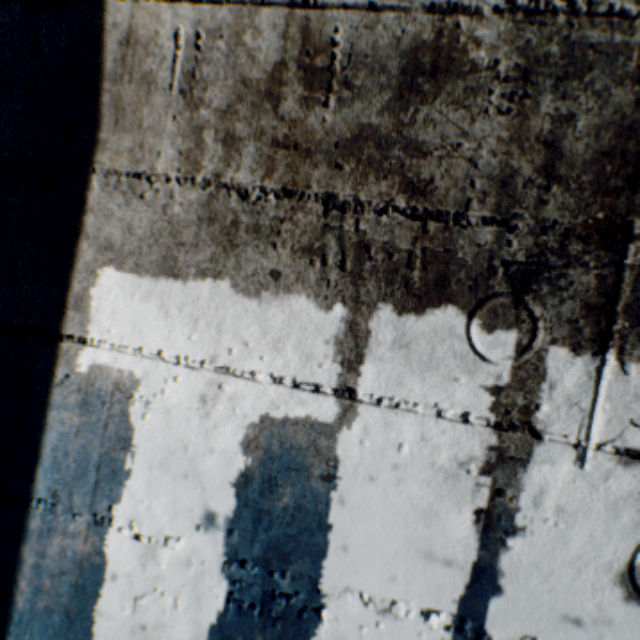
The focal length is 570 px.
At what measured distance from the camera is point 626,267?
86 centimetres

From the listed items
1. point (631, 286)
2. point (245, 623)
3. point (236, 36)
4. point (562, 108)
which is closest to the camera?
point (631, 286)

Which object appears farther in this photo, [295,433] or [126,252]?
[126,252]

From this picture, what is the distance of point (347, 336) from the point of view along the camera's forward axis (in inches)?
39.6

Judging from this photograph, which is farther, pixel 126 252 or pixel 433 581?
pixel 126 252

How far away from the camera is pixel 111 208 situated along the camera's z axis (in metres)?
1.21

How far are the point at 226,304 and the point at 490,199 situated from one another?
51 centimetres

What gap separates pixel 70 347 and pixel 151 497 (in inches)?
13.5

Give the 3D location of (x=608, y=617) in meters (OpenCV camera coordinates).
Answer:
(0.45, 0.46, 0.80)

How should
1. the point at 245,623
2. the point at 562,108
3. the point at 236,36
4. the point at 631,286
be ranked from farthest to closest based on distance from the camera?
the point at 236,36 → the point at 245,623 → the point at 562,108 → the point at 631,286

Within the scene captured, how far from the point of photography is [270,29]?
1123mm

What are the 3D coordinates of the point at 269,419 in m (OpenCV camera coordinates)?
(-0.09, 0.18, 1.04)

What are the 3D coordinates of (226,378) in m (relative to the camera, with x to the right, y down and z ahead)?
(-0.17, 0.11, 1.08)

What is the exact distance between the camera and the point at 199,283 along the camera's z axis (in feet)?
3.68

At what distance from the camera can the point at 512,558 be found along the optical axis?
859 mm

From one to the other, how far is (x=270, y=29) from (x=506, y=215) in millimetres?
557

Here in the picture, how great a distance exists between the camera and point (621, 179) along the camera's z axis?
884 millimetres

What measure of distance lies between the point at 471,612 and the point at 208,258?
30.8 inches

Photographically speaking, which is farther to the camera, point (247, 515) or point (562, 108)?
point (247, 515)

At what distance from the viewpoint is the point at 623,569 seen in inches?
31.5

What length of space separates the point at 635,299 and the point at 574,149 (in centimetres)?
26

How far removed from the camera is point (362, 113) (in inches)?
41.3

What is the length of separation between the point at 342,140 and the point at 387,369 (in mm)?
415
